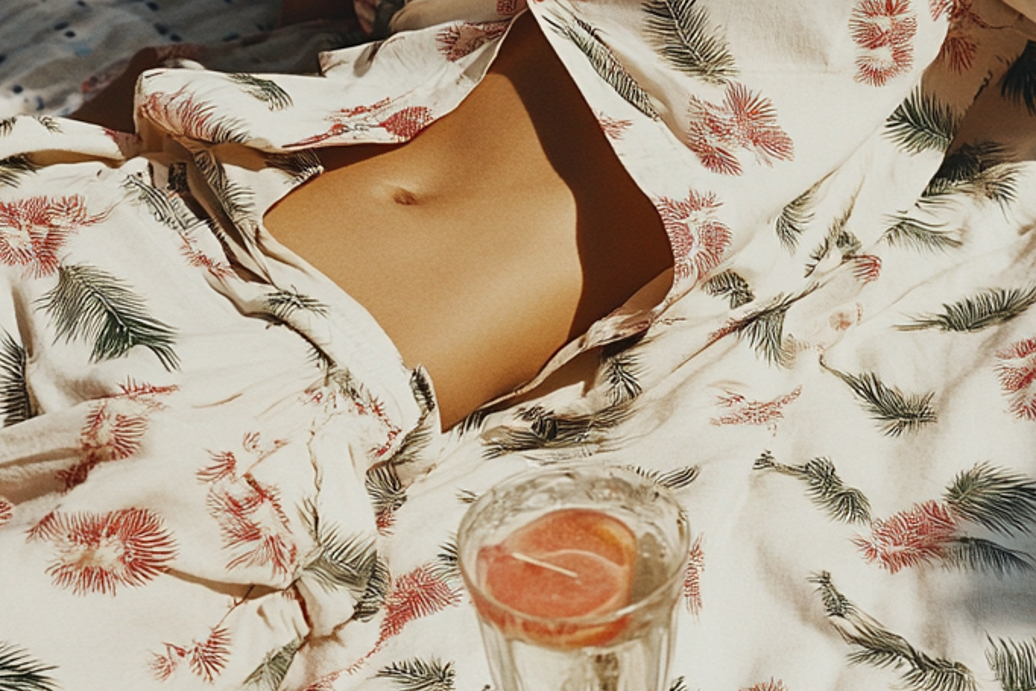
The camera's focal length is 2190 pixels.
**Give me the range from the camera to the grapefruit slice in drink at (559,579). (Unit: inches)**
30.3

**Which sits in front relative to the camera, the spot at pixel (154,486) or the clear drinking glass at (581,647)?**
clear drinking glass at (581,647)

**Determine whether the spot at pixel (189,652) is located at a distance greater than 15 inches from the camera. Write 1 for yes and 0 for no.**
1

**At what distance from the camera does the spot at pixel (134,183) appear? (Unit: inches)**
40.1

